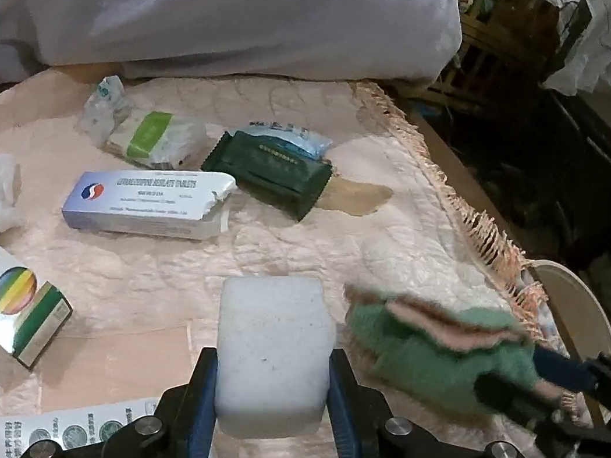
The physical width of the white foam block at (275, 323) comes out to 36 mm.
Measured from the camera, the white foam block at (275, 323) is 122 mm away.
